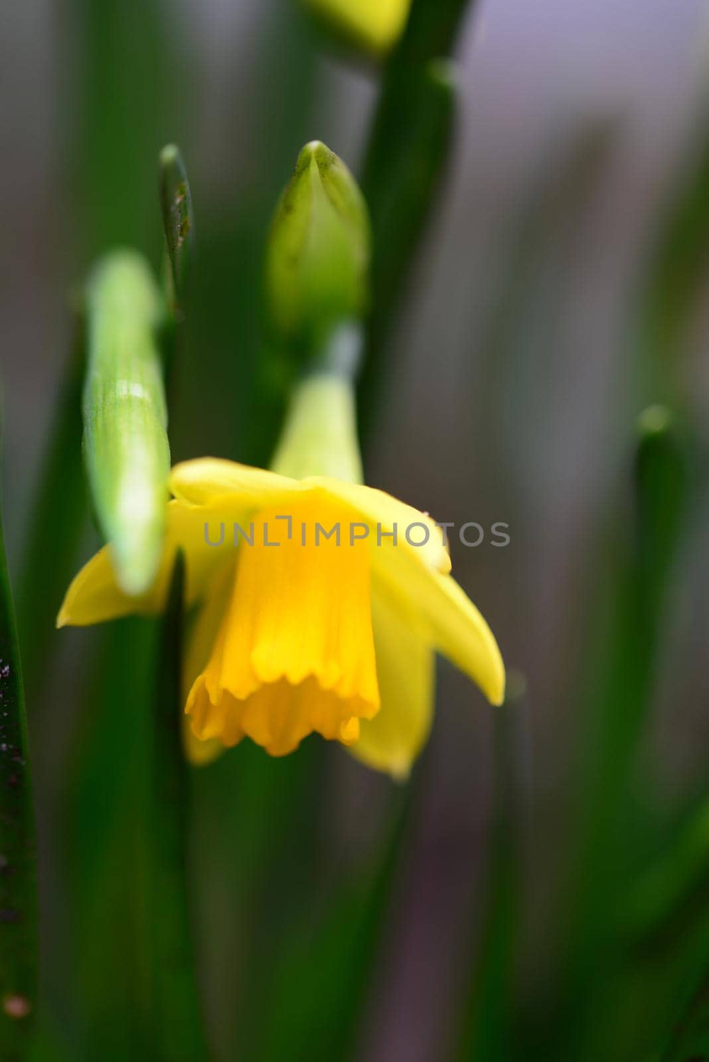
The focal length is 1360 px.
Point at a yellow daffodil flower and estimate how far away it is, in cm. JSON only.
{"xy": [306, 600], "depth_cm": 14.1}
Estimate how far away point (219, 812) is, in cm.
20.7
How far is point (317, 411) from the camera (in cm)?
15.4
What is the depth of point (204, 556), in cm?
15.4
